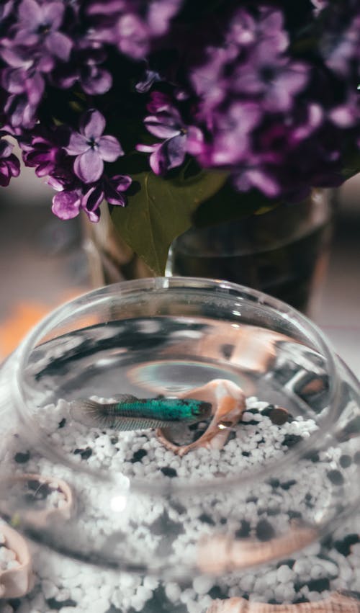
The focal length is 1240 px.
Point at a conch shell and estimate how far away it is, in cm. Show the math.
Location: (249, 550)
Edges: (197, 560), (317, 536)
Apparent size = sqrt((317 - 197)**2 + (560 - 536)**2) = 122 px
Real size ~ 4.1 cm
Distance = focal length * real size / apparent size = 1240 * 4.1 / 122 = 41.7 cm
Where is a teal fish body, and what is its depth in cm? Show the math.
Location: (140, 413)
Edges: (72, 413), (210, 411)
Apparent size = sqrt((210 - 72)**2 + (413 - 411)**2) = 138 px
Real size ~ 5.2 cm
Distance = focal length * real size / apparent size = 1240 * 5.2 / 138 = 46.7 cm
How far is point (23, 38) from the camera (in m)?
0.367
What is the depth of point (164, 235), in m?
0.447
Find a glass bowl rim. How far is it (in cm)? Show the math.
Location: (168, 285)
Edges: (16, 372), (358, 386)
Apparent size = sqrt((358 - 16)**2 + (386 - 372)**2) = 342 px
Real size ~ 13.0 cm
Distance = focal length * real size / apparent size = 1240 * 13.0 / 342 = 47.1 cm
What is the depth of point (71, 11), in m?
0.364
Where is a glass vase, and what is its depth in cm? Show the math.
Location: (263, 250)
Edges: (168, 261), (330, 241)
Apparent size = sqrt((330 - 168)**2 + (261 - 241)**2) = 163 px
Real size ~ 7.2 cm
Distance = focal length * real size / apparent size = 1240 * 7.2 / 163 = 54.8 cm
